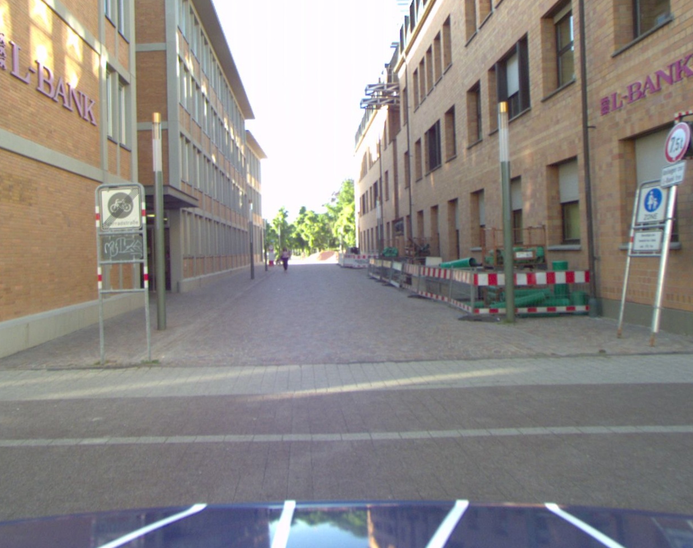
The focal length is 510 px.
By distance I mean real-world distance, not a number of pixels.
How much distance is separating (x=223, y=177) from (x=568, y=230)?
74.9 feet

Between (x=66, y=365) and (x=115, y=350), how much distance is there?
1.31 metres

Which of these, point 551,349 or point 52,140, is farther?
point 52,140

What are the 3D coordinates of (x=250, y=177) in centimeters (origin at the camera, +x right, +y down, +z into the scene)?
(-997, -976, 4998)

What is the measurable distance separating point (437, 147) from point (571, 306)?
15318 mm

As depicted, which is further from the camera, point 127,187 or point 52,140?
point 127,187

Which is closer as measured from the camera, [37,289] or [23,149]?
[23,149]

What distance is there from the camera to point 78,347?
9109 mm

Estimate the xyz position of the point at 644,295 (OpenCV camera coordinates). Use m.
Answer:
(5.30, 0.36, 9.97)

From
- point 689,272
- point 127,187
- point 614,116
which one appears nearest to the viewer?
point 689,272

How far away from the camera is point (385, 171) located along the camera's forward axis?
3899 centimetres

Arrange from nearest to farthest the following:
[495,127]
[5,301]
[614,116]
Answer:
[5,301], [614,116], [495,127]

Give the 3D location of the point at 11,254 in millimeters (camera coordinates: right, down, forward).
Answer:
(-5772, -339, 8112)

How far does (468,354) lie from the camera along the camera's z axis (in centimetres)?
834

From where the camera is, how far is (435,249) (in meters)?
25.4

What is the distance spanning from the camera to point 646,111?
956 cm

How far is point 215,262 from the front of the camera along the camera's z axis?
27.1 metres

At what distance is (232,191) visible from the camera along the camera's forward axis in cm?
3420

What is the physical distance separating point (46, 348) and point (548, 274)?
11.6 meters

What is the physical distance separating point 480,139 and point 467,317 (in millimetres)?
9219

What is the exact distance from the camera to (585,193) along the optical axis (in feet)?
38.2

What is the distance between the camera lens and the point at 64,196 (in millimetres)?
10067

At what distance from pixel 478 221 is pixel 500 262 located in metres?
7.49
